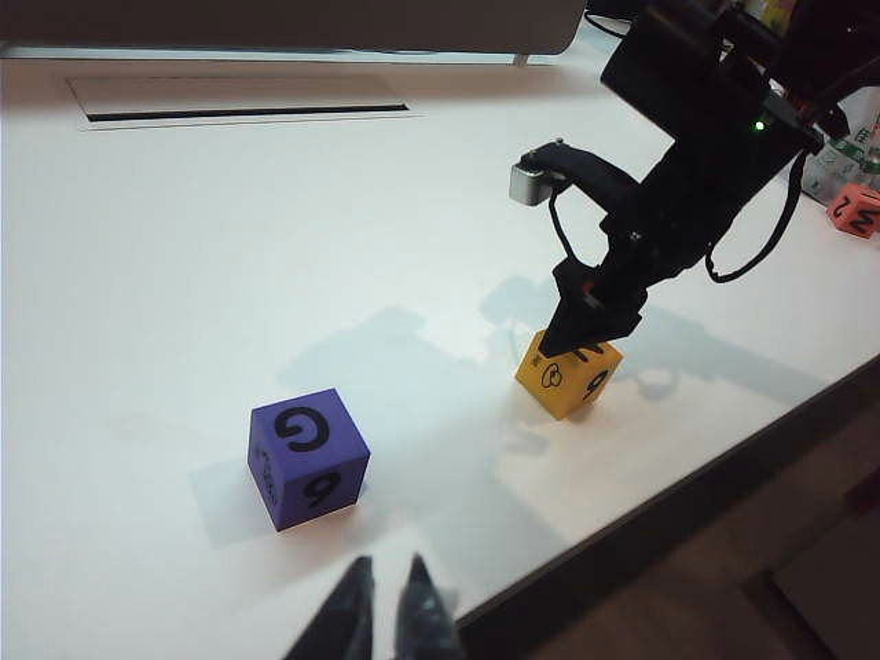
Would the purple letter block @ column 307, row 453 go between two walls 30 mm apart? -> nope
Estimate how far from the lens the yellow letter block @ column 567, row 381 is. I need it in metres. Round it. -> roughly 0.46 m
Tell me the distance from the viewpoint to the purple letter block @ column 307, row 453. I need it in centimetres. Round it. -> roughly 33 cm
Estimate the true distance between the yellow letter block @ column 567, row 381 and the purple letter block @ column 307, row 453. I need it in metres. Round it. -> roughly 0.20 m
